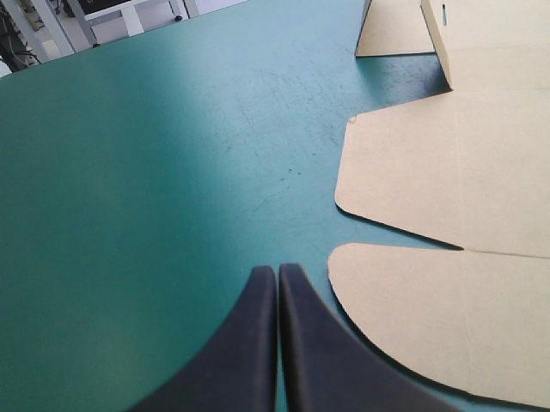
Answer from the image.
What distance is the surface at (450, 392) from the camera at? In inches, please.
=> Looks like 9.4 inches.
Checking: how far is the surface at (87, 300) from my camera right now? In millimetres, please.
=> The camera is 328 millimetres from the surface at (87, 300).
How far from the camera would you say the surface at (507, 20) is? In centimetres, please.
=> 51.1 centimetres from the camera.
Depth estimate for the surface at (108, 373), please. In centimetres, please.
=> About 28.3 centimetres from the camera.
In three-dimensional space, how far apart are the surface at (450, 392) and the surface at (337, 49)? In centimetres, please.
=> Just about 41.1 centimetres.
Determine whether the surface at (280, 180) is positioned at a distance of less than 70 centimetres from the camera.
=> yes
